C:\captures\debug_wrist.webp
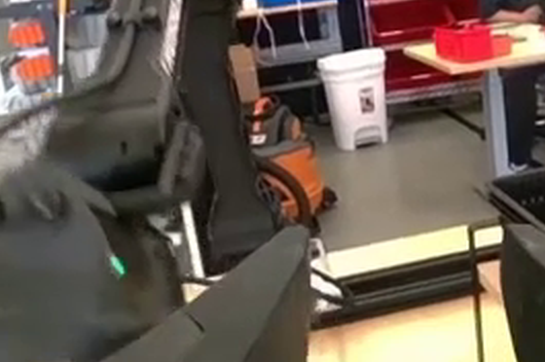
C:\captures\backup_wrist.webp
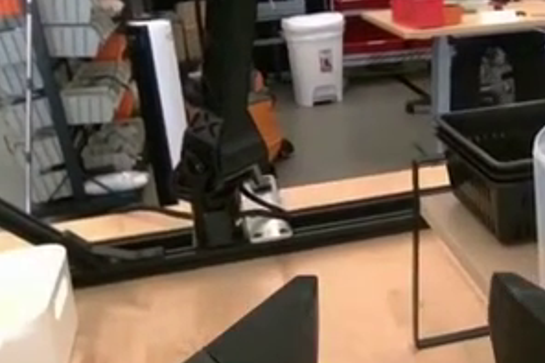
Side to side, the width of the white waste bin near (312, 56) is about 0.4m.
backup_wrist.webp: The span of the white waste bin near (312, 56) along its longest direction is 0.5m.
